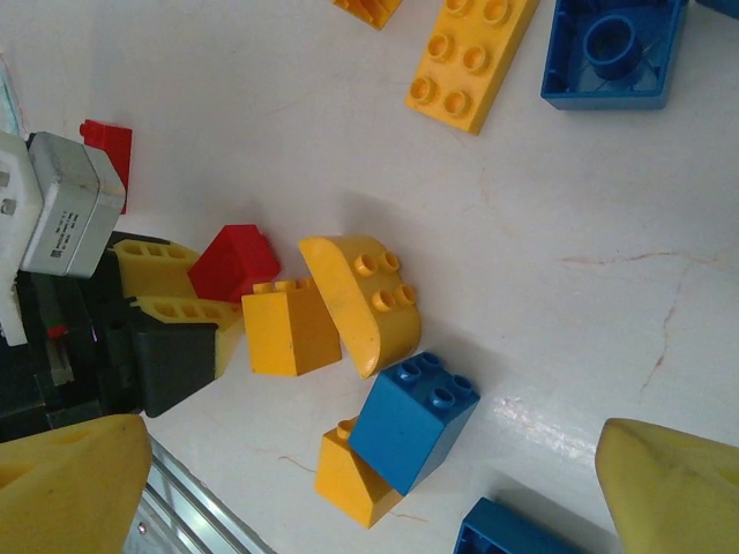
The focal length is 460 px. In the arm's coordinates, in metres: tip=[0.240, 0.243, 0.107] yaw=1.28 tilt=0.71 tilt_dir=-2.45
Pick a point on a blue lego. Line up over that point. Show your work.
Blue lego: pixel (415, 419)
Going straight down, the gripper lands at: (520, 347)
Error right in the picture ≈ -0.028 m
Error up in the picture ≈ -0.025 m
Picture right, in the arm's axes = (cos(yaw), sin(yaw)) = (cos(1.28), sin(1.28)) = (0.287, 0.958)
Picture up, in the arm's axes = (-sin(yaw), cos(yaw)) = (-0.958, 0.287)
Move = error right * picture right + error up * picture up = -0.028 * (0.287, 0.958) + (-0.025) * (-0.958, 0.287) = (0.016, -0.034) m
Target = tip + move = (0.240, 0.243) + (0.016, -0.034) = (0.256, 0.209) m
Length of the move = sqrt(0.016^2 + (-0.034)^2) = 0.038 m
Lined up to begin with (within 0.02 m)? 0.038 >= 0.02, so no
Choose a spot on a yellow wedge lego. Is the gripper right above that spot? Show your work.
Yellow wedge lego: pixel (352, 478)
Going straight down, the gripper lands at: (520, 347)
Error right in the picture ≈ -0.058 m
Error up in the picture ≈ -0.058 m
Picture right, in the arm's axes = (cos(yaw), sin(yaw)) = (cos(1.28), sin(1.28)) = (0.287, 0.958)
Picture up, in the arm's axes = (-sin(yaw), cos(yaw)) = (-0.958, 0.287)
Move = error right * picture right + error up * picture up = -0.058 * (0.287, 0.958) + (-0.058) * (-0.958, 0.287) = (0.039, -0.072) m
Target = tip + move = (0.240, 0.243) + (0.039, -0.072) = (0.279, 0.171) m
Length of the move = sqrt(0.039^2 + (-0.072)^2) = 0.082 m
Lined up (within 0.02 m)? 0.082 >= 0.02, so no
